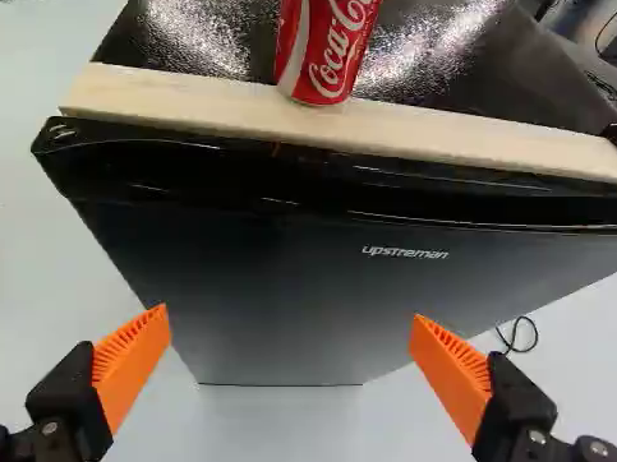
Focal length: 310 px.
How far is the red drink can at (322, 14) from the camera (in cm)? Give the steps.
Real size ≈ 5.7 cm
Opposite edges: (281, 9), (375, 21)
Size in the image = √((375 − 281)² + (21 − 9)²) = 95 px
Distance = focal length × real size ÷ size in the image = 310 × 5.7 ÷ 95 = 18.6 cm
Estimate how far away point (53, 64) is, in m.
1.412
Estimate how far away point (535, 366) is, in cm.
102.8
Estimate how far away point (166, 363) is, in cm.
82.7
